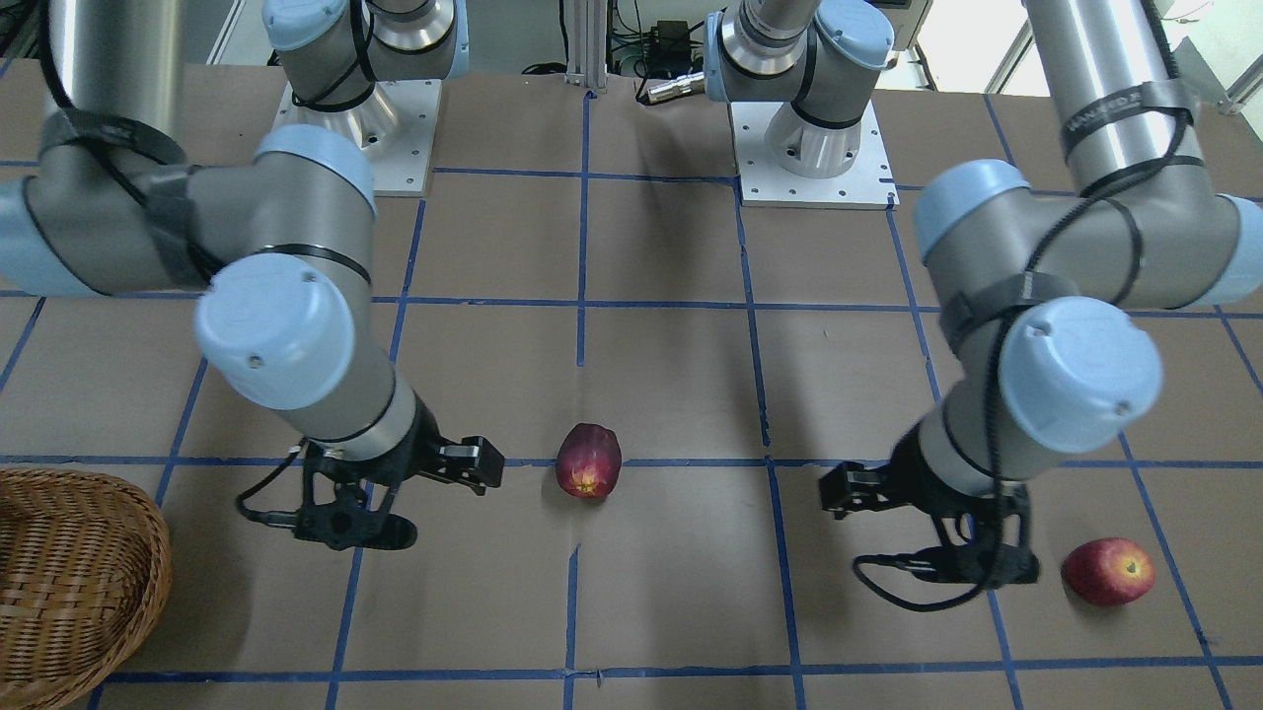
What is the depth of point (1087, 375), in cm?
35.6
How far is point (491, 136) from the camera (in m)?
1.126
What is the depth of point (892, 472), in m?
0.538
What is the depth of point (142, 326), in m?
0.916
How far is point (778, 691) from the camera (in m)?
0.735
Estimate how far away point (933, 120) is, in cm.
119.7
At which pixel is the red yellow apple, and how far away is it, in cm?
(1102, 571), 75.7 cm
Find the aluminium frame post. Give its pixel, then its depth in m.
(586, 19), 1.085 m
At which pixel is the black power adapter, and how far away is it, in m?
(670, 39), 2.247 m
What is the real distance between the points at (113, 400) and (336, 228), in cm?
65.7
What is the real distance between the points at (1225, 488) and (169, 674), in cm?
125.5
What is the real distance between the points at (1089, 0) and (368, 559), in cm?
84.3
